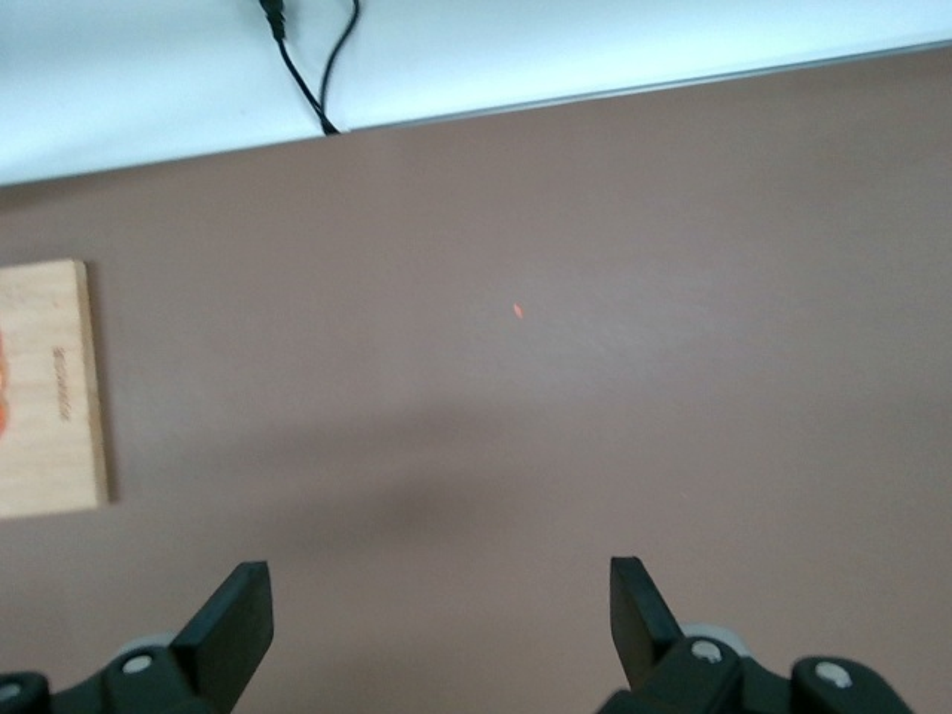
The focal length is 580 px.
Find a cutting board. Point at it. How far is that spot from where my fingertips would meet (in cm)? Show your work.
Where the fingertips would meet: at (441, 568), depth: about 16.4 cm
Cutting board: at (51, 424), depth: about 54.6 cm
Ahead = object depth - fingertip depth = 54.6 - 16.4 = 38.2 cm
Right of the fingertips: about -40.0 cm
Down from the fingertips: about 0.3 cm
Straight-line distance = sqrt(ahead^2 + right^2 + down^2) = sqrt(38.2^2 + (-40.0)^2 + 0.3^2) = 55.3 cm
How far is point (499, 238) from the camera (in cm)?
54.7
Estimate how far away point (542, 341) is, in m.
0.543
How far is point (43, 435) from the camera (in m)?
0.546
